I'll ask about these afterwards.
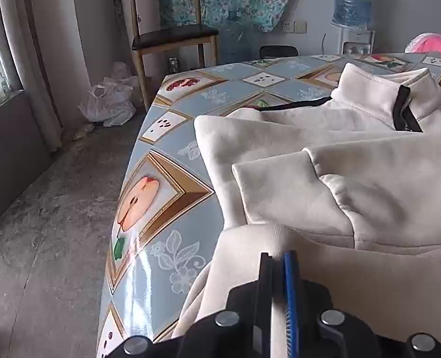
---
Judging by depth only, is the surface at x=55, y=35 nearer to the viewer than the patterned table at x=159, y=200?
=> nope
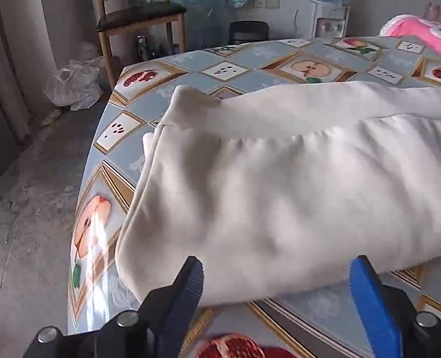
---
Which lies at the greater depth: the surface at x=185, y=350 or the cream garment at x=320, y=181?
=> the cream garment at x=320, y=181
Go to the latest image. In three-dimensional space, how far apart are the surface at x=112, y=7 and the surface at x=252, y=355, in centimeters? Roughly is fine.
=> 179 cm
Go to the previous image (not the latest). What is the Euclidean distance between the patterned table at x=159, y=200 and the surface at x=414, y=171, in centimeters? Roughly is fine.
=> 25 cm
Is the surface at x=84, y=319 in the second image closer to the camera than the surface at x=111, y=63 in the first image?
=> yep
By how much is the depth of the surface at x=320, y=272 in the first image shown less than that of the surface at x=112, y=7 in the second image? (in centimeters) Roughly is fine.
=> 126 cm
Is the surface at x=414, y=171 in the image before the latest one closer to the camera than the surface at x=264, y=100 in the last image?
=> yep
